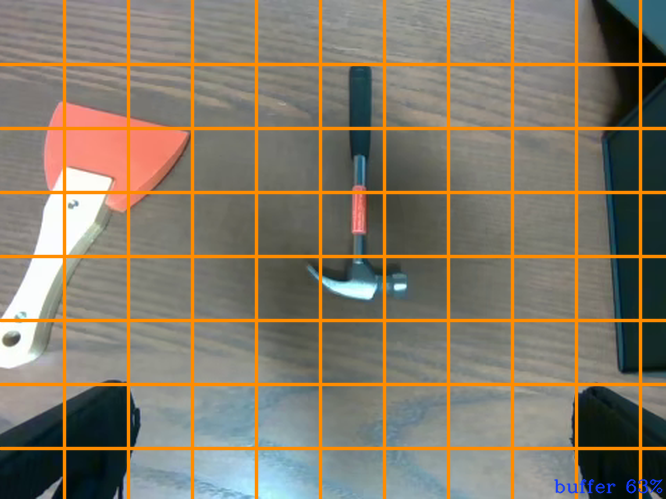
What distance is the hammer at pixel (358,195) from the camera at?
31.0 centimeters
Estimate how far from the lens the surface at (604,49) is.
36.5 centimeters
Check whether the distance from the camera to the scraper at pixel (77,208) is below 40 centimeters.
yes
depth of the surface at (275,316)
29.6 centimeters
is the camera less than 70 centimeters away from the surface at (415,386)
yes
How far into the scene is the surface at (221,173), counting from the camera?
32.6 centimeters
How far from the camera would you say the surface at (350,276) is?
29.1 centimeters
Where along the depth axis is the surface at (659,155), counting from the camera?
27.1 centimeters
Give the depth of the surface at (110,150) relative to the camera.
31.9 centimeters
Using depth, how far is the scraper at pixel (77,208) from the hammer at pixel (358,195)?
18.5 centimeters
